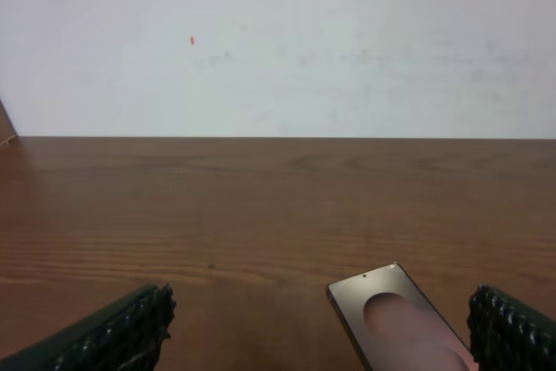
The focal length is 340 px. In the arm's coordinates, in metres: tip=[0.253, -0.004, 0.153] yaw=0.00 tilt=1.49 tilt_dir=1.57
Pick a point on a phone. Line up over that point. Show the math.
Phone: at (405, 340)
Spot straight below the gripper: below the picture
Error right in the picture ≈ 0.066 m
Error up in the picture ≈ 0.097 m
Picture right, in the arm's axes = (cos(yaw), sin(yaw)) = (cos(0.00), sin(0.00)) = (1.000, 0.000)
Picture up, in the arm's axes = (-sin(yaw), cos(yaw)) = (0.000, 1.000)
Move = error right × picture right + error up × picture up = 0.066 × (1.000, 0.000) + 0.097 × (0.000, 1.000) = (0.066, 0.097) m
New position = tip + move = (0.253, -0.004) + (0.066, 0.097) = (0.319, 0.093) m
Length of the move = √(0.066² + 0.097²) = 0.117 m
Lined up before the move (within 0.02 m)? 0.117 ≥ 0.02, so no
